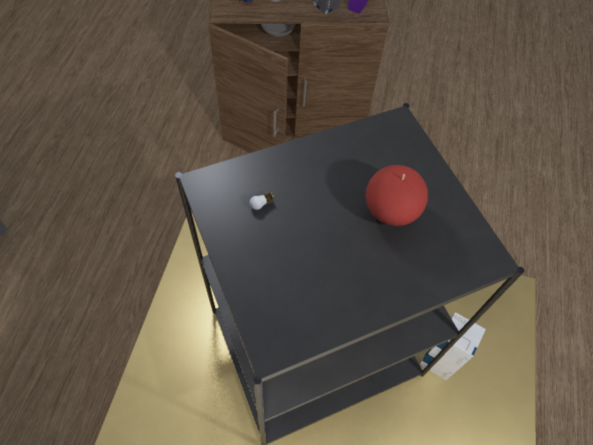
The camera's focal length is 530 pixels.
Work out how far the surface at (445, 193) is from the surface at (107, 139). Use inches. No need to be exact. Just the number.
85
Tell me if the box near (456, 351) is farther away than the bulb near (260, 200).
Yep
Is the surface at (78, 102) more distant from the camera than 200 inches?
Nope
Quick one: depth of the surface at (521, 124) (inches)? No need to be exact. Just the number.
107
